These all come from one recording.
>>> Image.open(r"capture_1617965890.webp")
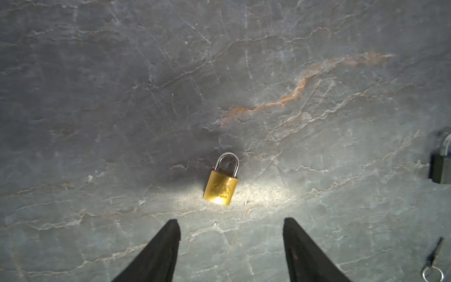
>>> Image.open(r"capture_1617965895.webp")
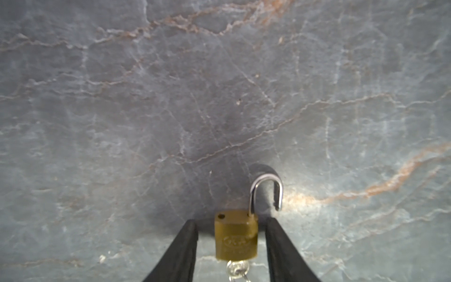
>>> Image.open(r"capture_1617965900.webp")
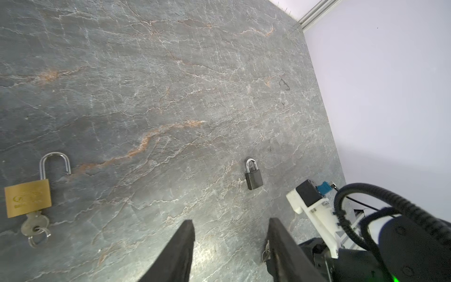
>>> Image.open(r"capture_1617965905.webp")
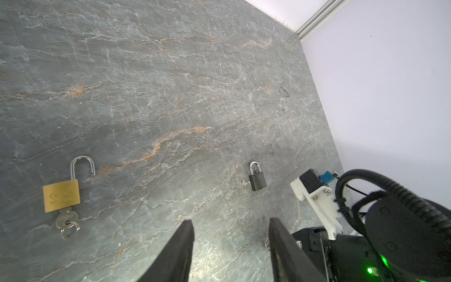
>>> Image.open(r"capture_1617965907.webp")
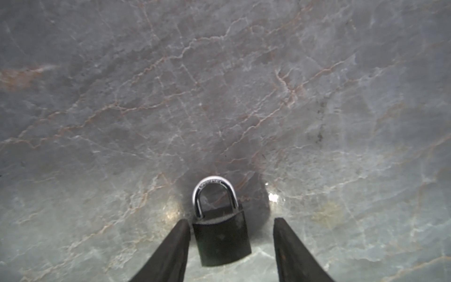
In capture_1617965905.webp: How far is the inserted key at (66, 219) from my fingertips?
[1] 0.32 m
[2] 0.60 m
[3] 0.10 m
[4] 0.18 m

4

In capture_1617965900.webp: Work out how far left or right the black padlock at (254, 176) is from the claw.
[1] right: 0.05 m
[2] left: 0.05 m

1

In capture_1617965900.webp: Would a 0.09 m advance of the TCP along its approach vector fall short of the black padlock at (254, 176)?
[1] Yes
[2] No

1

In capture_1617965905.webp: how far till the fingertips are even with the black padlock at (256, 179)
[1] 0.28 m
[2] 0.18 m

2

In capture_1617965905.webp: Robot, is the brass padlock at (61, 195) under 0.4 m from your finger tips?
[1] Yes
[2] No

1

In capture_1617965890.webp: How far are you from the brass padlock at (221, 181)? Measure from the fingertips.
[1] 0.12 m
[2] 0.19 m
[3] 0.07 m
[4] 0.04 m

4

